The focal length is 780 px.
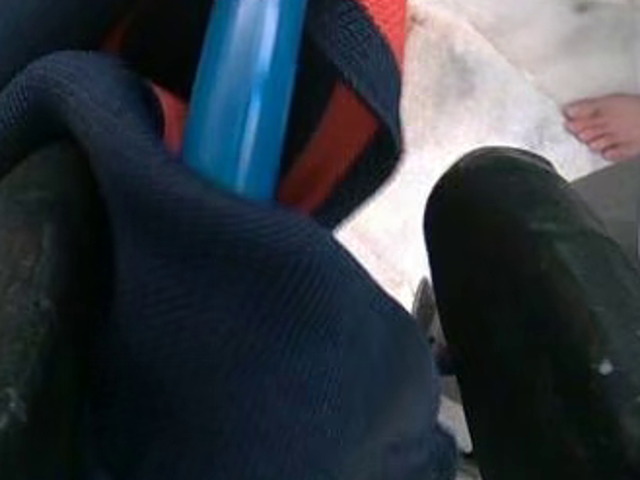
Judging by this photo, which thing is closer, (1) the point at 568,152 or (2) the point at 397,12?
(2) the point at 397,12

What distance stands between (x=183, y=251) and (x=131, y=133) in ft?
0.046

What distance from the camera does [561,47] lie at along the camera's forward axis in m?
1.064

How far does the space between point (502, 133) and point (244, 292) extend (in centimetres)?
96.2

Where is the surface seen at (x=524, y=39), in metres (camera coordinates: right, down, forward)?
(0.270, -0.268, 1.057)

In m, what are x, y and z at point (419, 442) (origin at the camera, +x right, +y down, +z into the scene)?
(0.014, 0.030, 0.122)

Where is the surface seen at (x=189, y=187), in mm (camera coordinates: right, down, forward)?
(-12, -5, 70)

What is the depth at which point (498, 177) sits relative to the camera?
9.0cm

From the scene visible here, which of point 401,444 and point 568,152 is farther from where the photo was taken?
point 568,152

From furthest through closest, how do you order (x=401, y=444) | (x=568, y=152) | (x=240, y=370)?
(x=568, y=152) → (x=401, y=444) → (x=240, y=370)

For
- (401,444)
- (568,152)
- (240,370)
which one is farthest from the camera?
(568,152)

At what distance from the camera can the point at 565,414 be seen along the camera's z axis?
7.0cm

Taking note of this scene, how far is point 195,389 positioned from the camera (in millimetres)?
72

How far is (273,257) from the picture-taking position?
7.0 centimetres

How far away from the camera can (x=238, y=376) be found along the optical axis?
0.072 metres

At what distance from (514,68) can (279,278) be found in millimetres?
1024

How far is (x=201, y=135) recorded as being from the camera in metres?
0.075

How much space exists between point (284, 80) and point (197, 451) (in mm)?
37

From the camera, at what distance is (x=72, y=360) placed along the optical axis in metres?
0.069

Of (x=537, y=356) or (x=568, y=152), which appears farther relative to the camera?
(x=568, y=152)

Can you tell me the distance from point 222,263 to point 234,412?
1.4 cm

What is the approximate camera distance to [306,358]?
2.91 inches

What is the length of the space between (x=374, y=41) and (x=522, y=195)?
0.074ft
